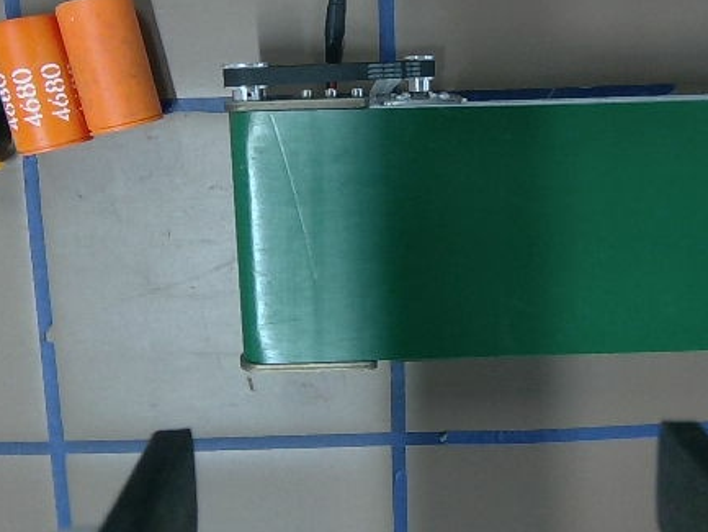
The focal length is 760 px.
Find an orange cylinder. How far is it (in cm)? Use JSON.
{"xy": [26, 53], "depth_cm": 45.0}
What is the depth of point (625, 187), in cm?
43.0
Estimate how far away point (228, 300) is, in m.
0.520
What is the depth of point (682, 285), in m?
0.439
